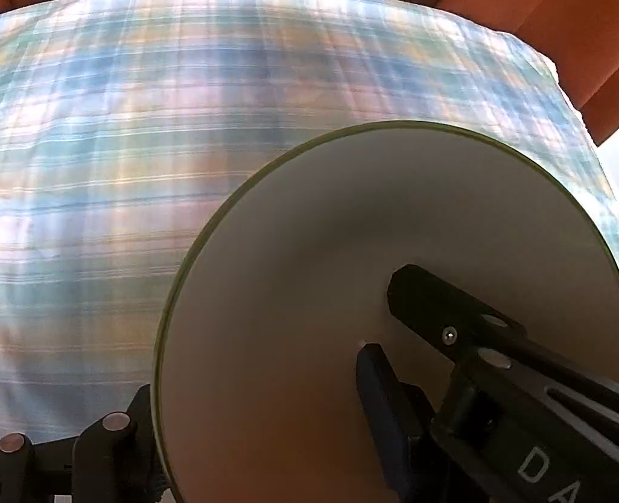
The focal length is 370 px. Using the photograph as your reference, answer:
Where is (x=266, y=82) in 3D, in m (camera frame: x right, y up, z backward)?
(-0.040, 0.167, -0.339)

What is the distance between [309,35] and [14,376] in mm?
450

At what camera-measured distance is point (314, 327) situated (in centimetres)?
10.8

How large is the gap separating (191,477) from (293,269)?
6.1cm

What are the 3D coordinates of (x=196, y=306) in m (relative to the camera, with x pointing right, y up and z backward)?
(-0.026, -0.013, -0.082)

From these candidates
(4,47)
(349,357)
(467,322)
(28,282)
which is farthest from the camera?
(4,47)

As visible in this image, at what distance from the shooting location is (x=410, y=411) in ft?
0.271

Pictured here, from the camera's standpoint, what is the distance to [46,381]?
0.191 meters

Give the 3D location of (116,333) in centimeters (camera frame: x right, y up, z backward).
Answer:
(-12.7, -5.5, -21.8)

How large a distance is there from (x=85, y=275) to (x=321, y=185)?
0.209 m

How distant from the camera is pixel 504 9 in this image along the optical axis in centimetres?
47.8

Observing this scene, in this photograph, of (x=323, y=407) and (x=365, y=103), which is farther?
(x=365, y=103)

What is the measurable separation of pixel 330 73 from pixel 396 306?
1.076ft

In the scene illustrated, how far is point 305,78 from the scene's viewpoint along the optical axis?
0.355 metres

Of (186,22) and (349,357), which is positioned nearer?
(349,357)

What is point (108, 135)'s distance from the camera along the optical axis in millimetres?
273

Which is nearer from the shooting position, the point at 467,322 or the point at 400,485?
the point at 400,485

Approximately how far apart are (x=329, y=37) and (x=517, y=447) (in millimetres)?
456

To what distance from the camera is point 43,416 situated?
0.593 feet

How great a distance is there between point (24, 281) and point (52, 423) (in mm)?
104

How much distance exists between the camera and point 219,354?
0.289 ft

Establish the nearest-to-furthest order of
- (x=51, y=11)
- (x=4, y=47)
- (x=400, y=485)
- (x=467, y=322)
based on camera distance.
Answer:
1. (x=400, y=485)
2. (x=467, y=322)
3. (x=4, y=47)
4. (x=51, y=11)

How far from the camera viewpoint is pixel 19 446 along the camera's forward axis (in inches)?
2.26
